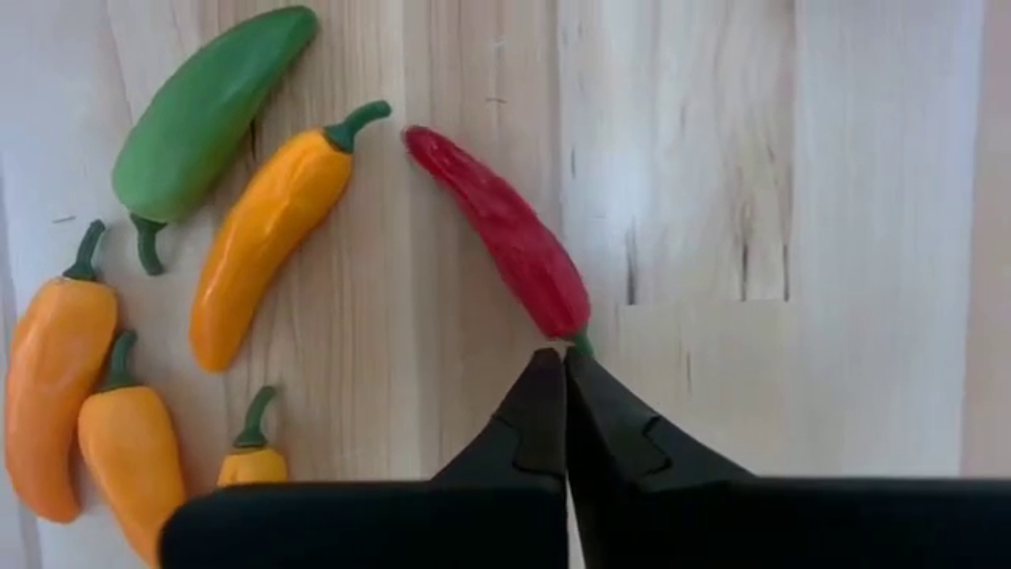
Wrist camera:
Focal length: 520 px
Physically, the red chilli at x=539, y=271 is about 5cm in length.
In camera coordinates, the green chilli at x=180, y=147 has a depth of 10cm.
